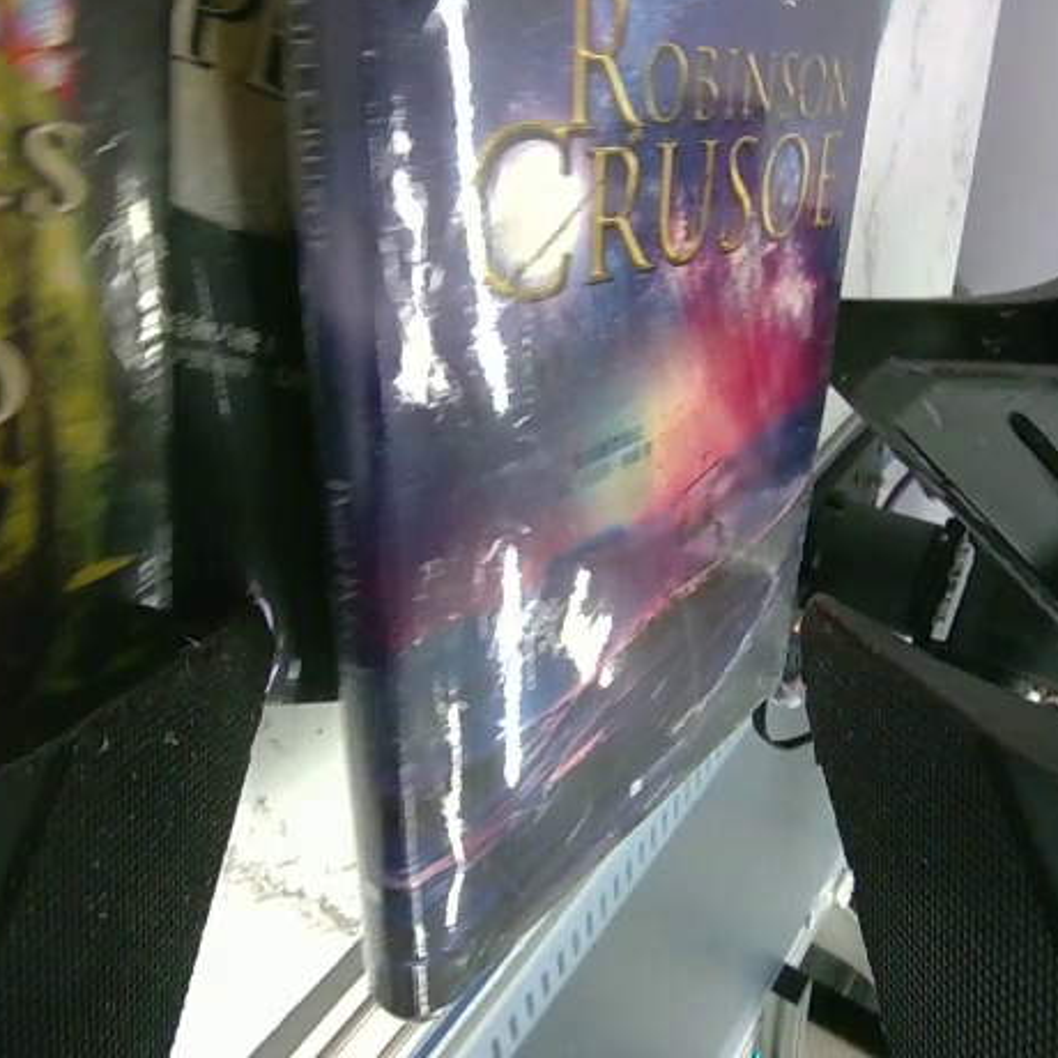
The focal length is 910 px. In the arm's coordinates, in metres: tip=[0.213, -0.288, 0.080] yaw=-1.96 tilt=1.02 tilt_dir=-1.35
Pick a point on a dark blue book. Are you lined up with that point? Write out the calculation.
Dark blue book: at (580, 166)
Where the gripper would land if lowered vertically: (511, 617)
Error right in the picture ≈ 0.013 m
Error up in the picture ≈ 0.070 m
Picture right, in the arm's axes = (cos(yaw), sin(yaw)) = (cos(-1.96), sin(-1.96)) = (-0.379, -0.925)
Picture up, in the arm's axes = (-sin(yaw), cos(yaw)) = (0.925, -0.379)
Move = error right · picture right + error up · picture up = 0.013 · (-0.379, -0.925) + 0.070 · (0.925, -0.379) = (0.060, -0.039) m
Target = tip + move = (0.213, -0.288) + (0.060, -0.039) = (0.273, -0.327) m
Length of the move = √(0.060² + (-0.039)²) = 0.072 m
Lined up (within 0.02 m)? 0.072 ≥ 0.02, so no
